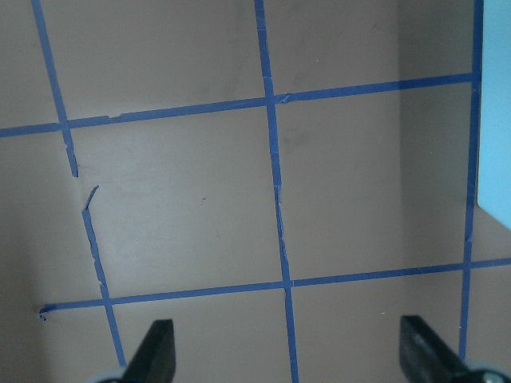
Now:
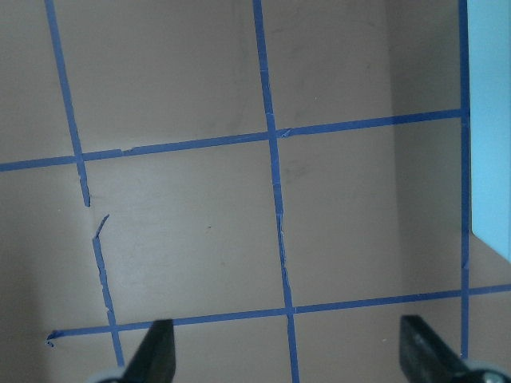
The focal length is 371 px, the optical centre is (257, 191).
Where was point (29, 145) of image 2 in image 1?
[10, 111]
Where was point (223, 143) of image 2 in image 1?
[218, 109]
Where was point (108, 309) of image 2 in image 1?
[100, 282]
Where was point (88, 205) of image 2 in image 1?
[76, 175]
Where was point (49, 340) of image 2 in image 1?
[41, 313]
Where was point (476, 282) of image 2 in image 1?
[479, 255]
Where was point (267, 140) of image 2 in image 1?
[264, 106]
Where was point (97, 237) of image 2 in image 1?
[86, 209]
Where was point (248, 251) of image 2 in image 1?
[245, 224]
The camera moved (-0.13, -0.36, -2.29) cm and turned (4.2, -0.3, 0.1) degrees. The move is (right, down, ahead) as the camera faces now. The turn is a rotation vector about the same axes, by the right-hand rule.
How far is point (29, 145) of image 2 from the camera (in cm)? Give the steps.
Match in image 1: (10, 111)
Lens distortion: small
With the camera's turn undone = (10, 111) rotated by (-4.2, 0.3, -0.1) degrees = (16, 140)
Parallax in x = 16 - 29 = -13 px
Pixels from centre = 16 - 257 = -241 px
Depth = (focal length · move right - pixels from centre · move ahead) / parallax = (371 · (-0.13) - (-241) · (-2.29)) / (-13) = (-48.23 - 551.89) / (-13) = -600.12 / (-13) = 46.2 cm
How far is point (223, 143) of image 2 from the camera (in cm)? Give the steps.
Match in image 1: (218, 109)
Lens distortion: small
With the camera's turn undone = (218, 109) rotated by (-4.2, 0.3, -0.1) degrees = (220, 137)
Parallax in y = 137 - 143 = -6 px, too small to triangulate
Estimated depth ≈ 46.6 cm
